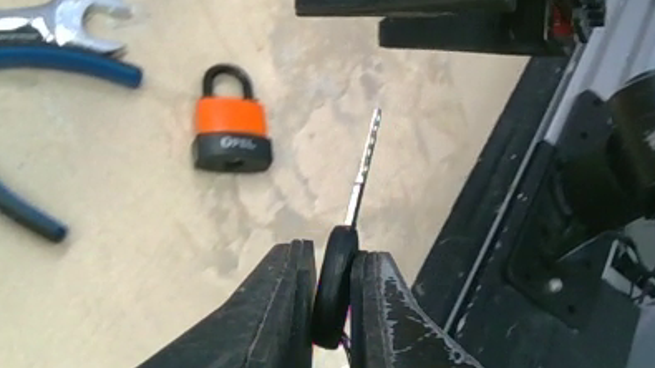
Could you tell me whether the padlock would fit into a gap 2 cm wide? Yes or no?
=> no
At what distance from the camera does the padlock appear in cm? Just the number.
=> 41.4
